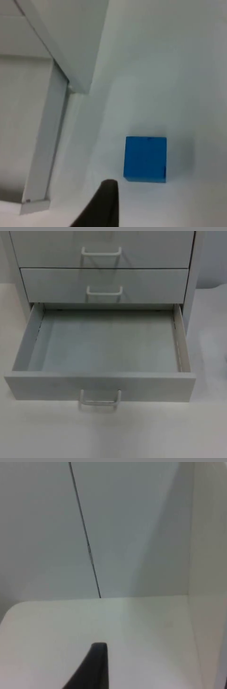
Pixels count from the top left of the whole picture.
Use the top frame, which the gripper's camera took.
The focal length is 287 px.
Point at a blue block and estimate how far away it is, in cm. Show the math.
Position in the image: (145, 158)
Edge pixels: (144, 181), (146, 136)
Apparent size = sqrt((146 - 144)**2 + (181 - 136)**2) = 45 px
Real size ~ 5.5 cm
Depth = focal length * real size / apparent size = 287 * 5.5 / 45 = 35.1 cm
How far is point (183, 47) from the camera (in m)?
0.453
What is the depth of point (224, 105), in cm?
40.7
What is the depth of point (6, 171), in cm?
40.6
